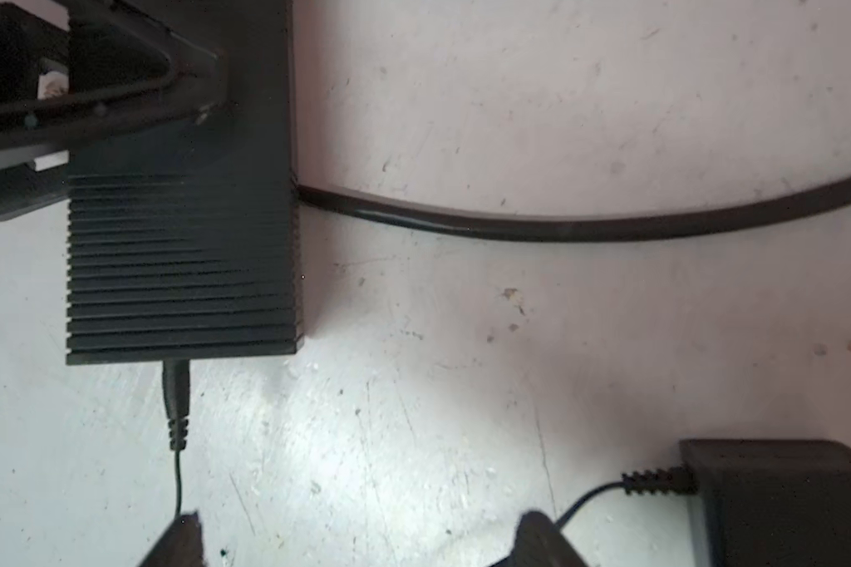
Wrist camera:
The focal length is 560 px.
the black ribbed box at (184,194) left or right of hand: left
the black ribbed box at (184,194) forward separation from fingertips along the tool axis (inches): 3.6
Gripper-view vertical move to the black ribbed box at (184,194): up
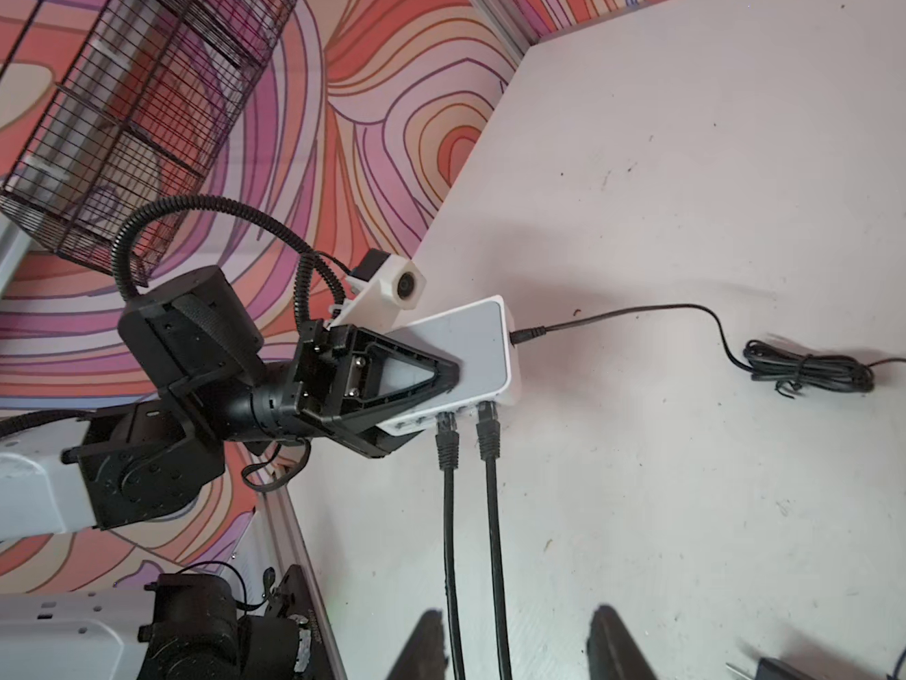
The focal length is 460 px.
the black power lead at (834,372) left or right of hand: right
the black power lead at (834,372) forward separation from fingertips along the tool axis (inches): 5.8
